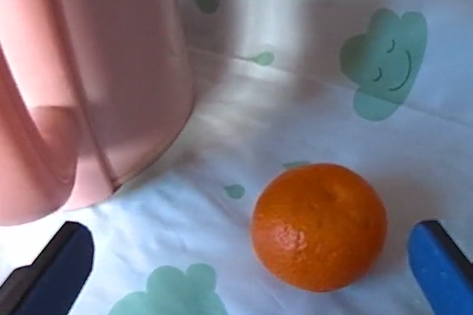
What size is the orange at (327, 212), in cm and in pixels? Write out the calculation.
Actual size ≈ 4.4 cm
Edges: (282, 280), (354, 172)
Apparent size = √((354 − 282)² + (280 − 172)²) = 130 px
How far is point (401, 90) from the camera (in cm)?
20.3
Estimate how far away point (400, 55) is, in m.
0.199
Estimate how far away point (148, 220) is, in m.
0.154
